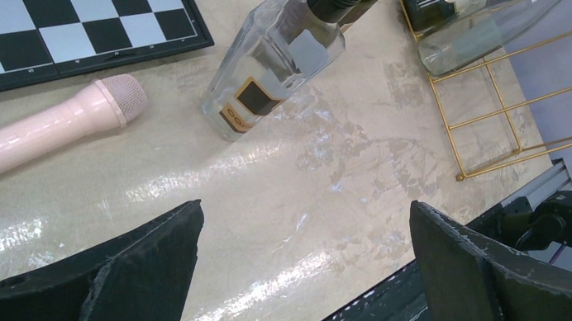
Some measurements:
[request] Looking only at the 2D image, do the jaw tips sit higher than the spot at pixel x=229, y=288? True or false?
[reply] True
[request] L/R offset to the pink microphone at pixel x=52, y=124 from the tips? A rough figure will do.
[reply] Left by 9 inches
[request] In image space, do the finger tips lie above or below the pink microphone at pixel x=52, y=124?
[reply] Below
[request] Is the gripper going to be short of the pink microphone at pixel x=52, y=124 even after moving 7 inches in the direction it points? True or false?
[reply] False
